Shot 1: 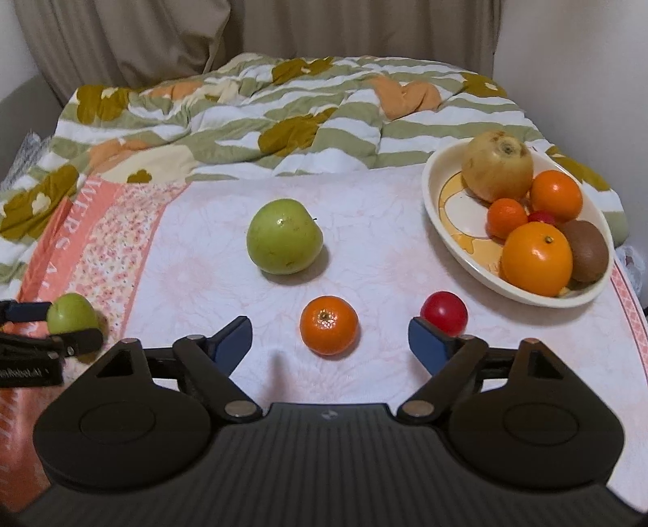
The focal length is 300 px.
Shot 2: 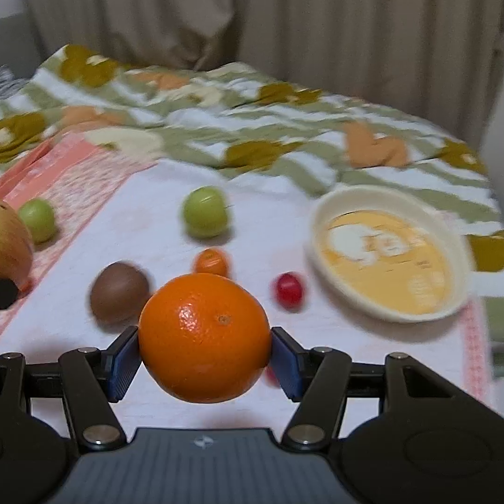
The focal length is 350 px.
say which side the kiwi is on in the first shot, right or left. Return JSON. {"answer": "right"}
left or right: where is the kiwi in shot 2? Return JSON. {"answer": "left"}
